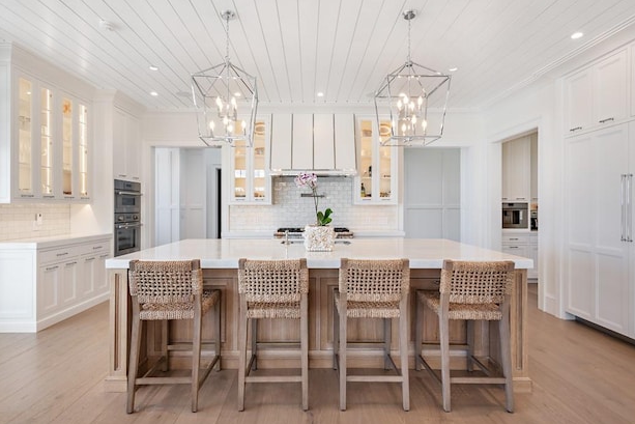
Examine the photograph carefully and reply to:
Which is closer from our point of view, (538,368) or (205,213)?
(538,368)

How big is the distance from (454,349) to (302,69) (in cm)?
324

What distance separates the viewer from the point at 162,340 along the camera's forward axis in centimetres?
272

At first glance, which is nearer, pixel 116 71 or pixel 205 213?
pixel 116 71

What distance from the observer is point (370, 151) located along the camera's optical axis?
562 cm

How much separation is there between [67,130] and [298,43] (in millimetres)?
3131

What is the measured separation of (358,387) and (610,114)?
137 inches

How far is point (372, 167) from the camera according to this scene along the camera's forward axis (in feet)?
18.4

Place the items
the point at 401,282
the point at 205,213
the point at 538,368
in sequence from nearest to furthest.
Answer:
the point at 401,282 < the point at 538,368 < the point at 205,213

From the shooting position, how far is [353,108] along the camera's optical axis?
5.60 m

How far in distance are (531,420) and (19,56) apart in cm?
532

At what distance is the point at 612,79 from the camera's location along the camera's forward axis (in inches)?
136

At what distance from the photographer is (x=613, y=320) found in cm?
343

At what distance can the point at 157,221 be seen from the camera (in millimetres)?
7828

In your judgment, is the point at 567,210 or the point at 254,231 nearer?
the point at 567,210

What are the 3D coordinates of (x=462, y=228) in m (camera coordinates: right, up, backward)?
(2.48, -0.28, -6.13)

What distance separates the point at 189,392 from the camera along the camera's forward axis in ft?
8.06

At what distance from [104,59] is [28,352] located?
2961 mm

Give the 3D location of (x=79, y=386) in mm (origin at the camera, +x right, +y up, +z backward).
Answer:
(-1695, -1237, -2508)

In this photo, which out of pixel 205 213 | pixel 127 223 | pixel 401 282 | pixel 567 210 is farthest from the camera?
pixel 205 213

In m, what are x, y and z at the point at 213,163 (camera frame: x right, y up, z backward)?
(-2.33, 1.09, -7.93)

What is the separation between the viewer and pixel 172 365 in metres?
2.76

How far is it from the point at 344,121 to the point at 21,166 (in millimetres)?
4008
